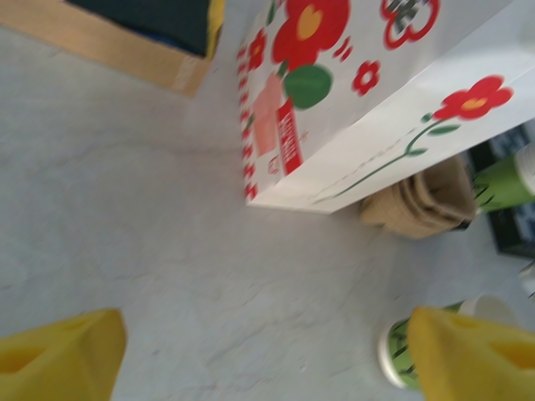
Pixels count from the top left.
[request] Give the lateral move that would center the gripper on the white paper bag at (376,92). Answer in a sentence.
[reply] Laterally, the white paper bag at (376,92) lies away from the gripper tips by 7 cm right.
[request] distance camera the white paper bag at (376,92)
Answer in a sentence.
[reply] The white paper bag at (376,92) appears at a camera distance of 20 cm.
